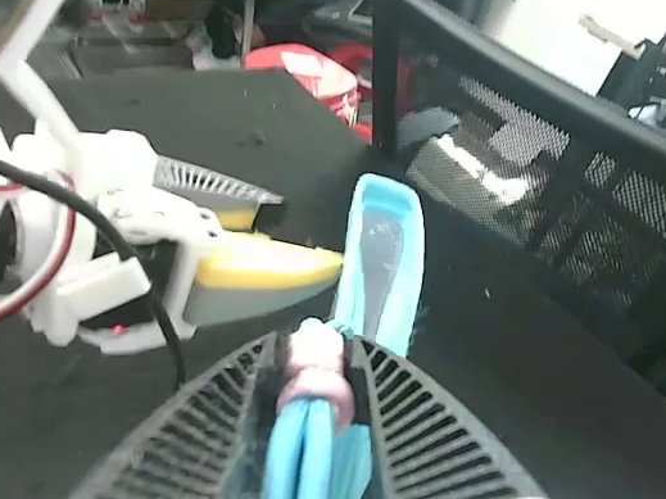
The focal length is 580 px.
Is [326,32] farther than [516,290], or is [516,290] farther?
[326,32]

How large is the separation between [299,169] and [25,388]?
319mm

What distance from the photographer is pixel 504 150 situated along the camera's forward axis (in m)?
0.53

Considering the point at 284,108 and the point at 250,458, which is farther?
the point at 284,108

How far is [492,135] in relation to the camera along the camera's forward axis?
1.748 feet

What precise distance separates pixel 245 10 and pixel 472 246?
1534 mm

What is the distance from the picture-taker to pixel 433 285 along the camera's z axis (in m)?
0.50

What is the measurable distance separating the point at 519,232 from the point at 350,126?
23.7cm

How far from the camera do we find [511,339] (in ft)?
1.56

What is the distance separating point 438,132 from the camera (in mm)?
582

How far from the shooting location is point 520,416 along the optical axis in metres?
0.42

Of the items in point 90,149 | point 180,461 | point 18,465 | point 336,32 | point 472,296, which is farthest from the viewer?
point 336,32

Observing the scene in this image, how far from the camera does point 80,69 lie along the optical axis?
1852 millimetres

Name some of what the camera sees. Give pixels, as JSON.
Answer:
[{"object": "black mesh chair", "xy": [561, 189]}]

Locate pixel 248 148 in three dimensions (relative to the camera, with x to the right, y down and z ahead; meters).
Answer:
(-0.086, -0.104, 0.598)

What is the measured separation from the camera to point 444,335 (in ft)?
1.52

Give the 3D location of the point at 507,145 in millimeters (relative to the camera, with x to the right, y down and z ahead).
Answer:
(160, -96, 524)

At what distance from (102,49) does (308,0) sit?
0.71 meters
